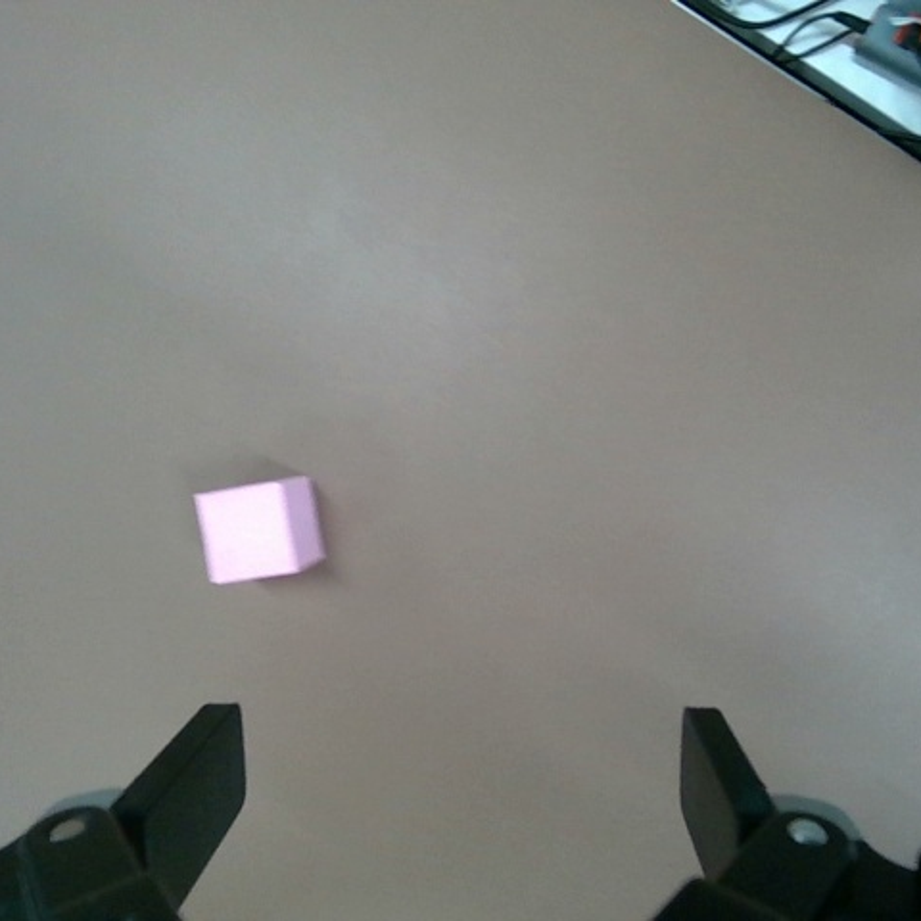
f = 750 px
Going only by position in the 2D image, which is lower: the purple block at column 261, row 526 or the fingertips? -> the fingertips
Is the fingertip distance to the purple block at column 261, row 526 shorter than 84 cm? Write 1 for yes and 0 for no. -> 1
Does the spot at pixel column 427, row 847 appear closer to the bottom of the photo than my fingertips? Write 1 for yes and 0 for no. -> 1
